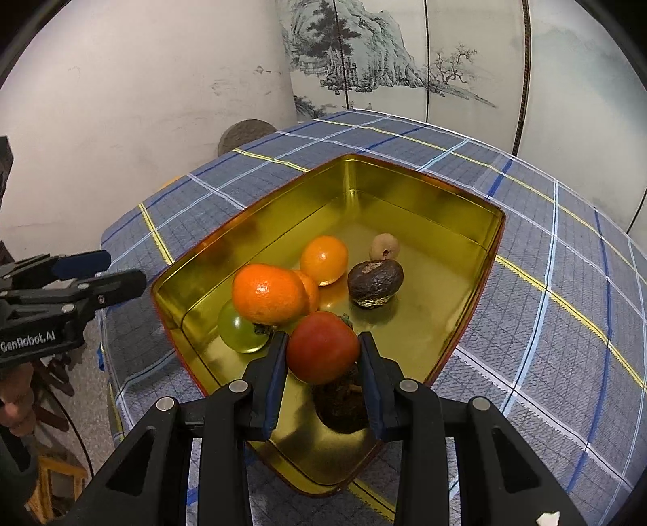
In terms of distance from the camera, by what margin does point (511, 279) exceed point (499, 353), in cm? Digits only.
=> 3.7
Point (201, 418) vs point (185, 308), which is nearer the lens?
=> point (201, 418)
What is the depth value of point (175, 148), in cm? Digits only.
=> 116.9
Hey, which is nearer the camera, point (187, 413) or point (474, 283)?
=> point (187, 413)
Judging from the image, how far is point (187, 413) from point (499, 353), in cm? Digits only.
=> 18.5
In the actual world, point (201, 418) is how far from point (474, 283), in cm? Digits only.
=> 20.3
